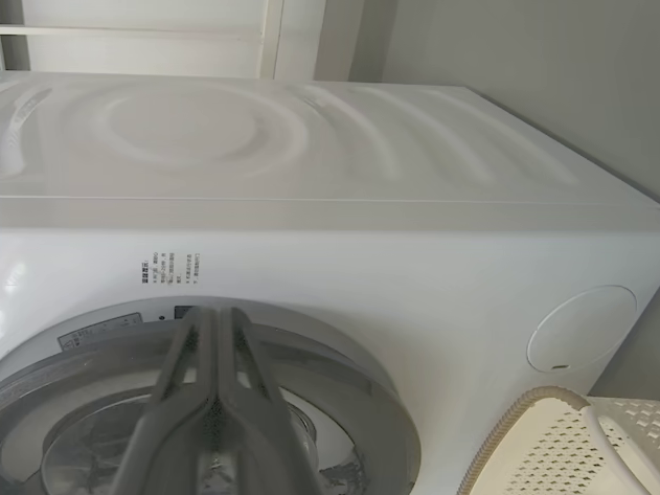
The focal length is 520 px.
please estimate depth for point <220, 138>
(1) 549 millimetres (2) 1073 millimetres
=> (1)
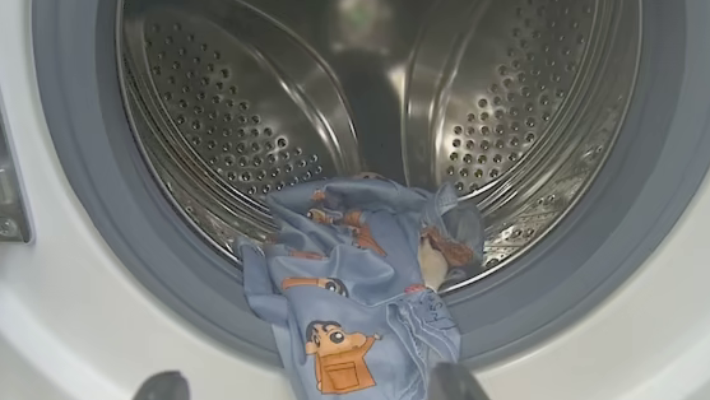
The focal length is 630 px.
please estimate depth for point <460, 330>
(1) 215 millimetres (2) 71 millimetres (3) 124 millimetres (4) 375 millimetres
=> (4)
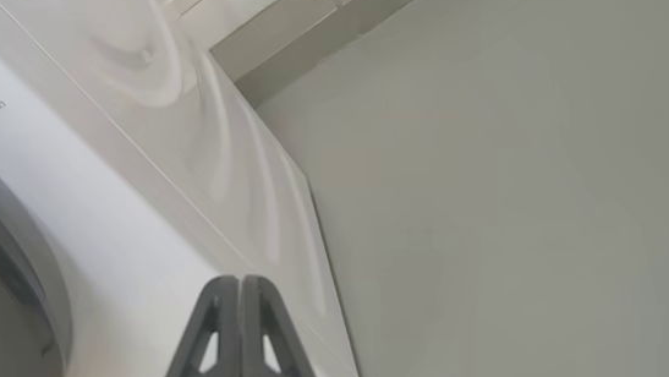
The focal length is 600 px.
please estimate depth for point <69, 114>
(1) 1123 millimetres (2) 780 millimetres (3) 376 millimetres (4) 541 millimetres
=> (3)
